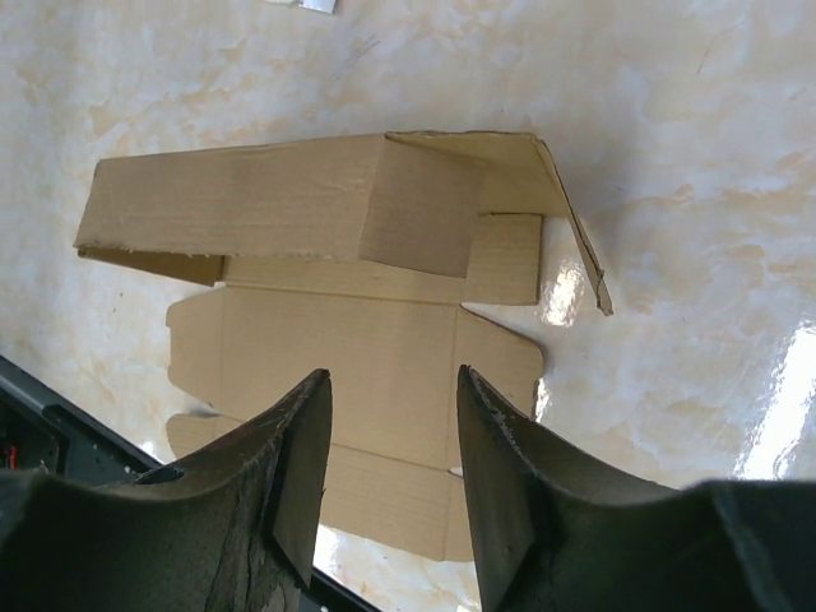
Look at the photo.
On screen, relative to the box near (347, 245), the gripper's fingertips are lower.
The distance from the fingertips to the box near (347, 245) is 2.1 inches.
